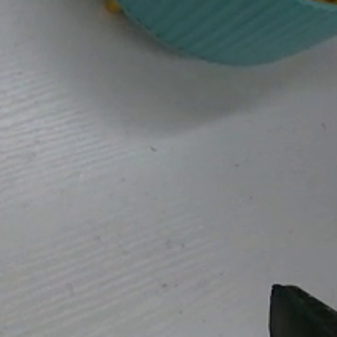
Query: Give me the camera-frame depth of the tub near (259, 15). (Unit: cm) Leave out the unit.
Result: 23.7
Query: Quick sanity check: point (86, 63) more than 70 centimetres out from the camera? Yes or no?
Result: No
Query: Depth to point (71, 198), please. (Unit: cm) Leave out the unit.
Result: 27.7
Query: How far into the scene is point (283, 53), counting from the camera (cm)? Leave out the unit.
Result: 26.9
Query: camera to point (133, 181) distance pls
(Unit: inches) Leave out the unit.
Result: 11.4
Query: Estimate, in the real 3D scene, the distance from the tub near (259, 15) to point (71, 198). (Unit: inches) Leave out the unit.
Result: 4.4
